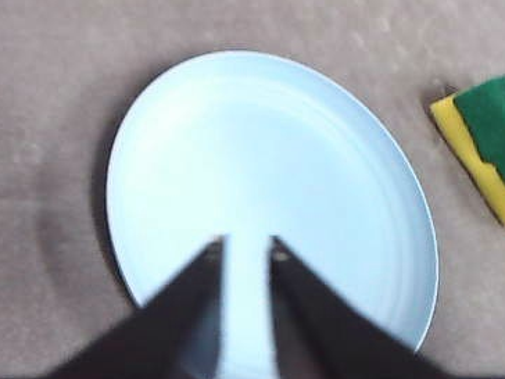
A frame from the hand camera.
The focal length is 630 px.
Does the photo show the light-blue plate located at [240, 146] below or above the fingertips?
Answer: above
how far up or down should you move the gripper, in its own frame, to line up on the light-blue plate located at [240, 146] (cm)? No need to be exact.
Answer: down by 7
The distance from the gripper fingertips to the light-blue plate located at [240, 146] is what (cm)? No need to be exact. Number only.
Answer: 24
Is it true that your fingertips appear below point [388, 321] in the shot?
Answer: no
